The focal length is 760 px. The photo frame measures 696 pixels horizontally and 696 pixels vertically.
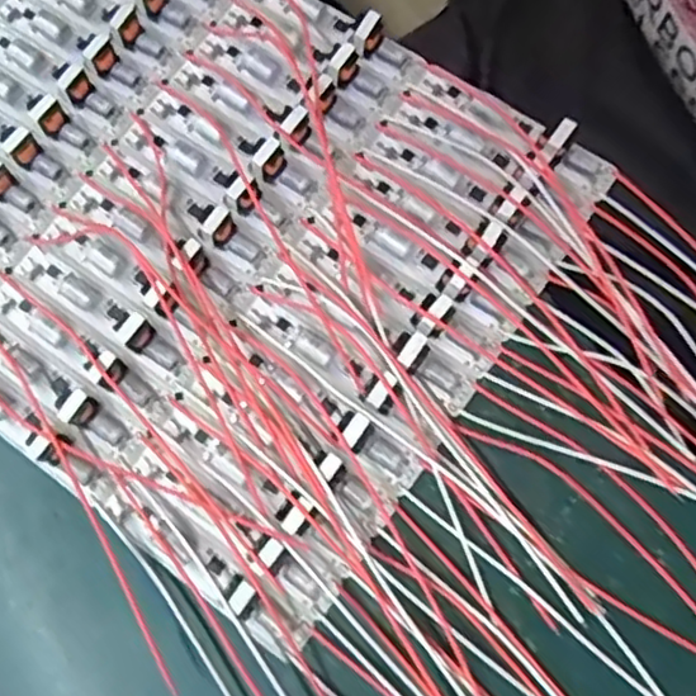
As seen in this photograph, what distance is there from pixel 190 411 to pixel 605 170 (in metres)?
0.161

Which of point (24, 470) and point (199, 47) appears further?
point (199, 47)

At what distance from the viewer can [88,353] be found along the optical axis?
24.5cm

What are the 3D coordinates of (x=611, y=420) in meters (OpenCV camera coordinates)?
(0.079, 0.021, 0.253)

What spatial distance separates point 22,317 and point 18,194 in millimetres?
44

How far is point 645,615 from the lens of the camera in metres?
0.242

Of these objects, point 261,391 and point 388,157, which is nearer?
point 261,391

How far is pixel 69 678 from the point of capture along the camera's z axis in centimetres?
22.6

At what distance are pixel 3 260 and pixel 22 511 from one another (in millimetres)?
87

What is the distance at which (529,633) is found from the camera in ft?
0.786

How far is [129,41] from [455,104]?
0.120 metres

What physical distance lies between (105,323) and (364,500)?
10.2 cm

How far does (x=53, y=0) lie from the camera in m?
0.273

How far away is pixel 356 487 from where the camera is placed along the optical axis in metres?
0.237

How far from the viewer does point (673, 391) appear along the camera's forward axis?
26.3 centimetres

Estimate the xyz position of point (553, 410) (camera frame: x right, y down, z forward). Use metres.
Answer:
(0.062, 0.019, 0.253)

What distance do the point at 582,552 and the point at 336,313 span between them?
102 mm

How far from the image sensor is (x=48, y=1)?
273 millimetres

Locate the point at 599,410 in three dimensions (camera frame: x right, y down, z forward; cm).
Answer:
(7.5, 1.9, 25.4)

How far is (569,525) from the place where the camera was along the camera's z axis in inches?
9.73
